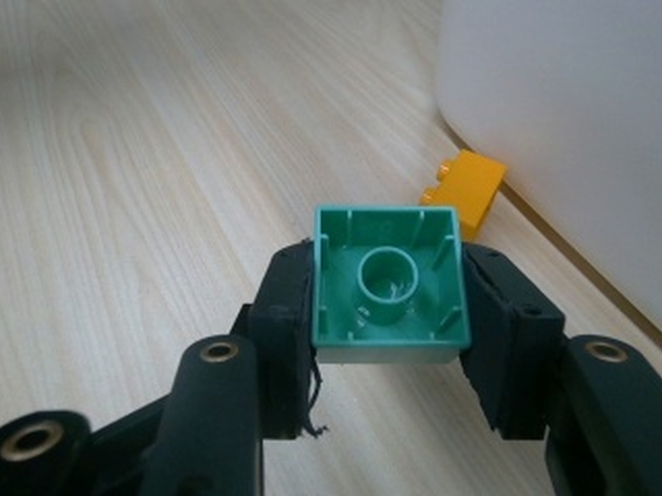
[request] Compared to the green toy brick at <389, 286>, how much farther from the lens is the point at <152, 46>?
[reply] 6.4 in
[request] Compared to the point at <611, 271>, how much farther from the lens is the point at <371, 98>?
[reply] 3.0 in
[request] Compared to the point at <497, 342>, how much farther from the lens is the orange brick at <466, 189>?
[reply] 3.5 in
